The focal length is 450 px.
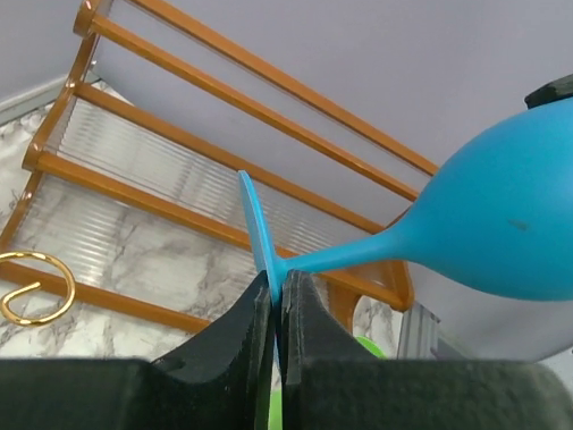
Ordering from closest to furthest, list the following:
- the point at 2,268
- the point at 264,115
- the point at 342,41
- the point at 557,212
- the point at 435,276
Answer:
the point at 557,212 → the point at 264,115 → the point at 2,268 → the point at 342,41 → the point at 435,276

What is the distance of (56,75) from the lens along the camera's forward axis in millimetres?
732

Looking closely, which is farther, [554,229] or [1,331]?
[1,331]

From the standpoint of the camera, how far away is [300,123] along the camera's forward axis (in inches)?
20.57

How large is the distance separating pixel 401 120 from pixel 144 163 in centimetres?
42.0

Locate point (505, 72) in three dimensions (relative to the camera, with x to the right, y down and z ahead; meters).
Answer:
(0.315, -0.205, 0.627)

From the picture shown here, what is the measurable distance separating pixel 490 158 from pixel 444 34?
0.55m

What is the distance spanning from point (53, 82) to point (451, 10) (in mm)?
615

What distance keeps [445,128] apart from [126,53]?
0.55m

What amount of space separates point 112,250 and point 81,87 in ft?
0.68

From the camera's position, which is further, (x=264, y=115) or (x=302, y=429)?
(x=264, y=115)

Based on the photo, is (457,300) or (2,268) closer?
(2,268)

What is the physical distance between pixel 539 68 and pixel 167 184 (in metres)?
0.58

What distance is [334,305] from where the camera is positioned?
0.75 meters

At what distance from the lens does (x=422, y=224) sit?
165mm

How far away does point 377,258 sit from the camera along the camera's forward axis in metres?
0.17

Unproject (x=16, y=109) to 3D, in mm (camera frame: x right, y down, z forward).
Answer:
(-388, -151, 652)

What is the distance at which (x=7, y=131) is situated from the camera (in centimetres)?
62.0

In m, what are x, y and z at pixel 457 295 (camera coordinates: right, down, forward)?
(0.341, 0.160, 0.866)

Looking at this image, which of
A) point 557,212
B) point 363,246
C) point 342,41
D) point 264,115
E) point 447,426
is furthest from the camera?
point 342,41

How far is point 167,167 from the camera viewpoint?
74.9 cm

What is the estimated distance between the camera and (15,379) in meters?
0.03

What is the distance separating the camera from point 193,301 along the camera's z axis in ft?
2.02
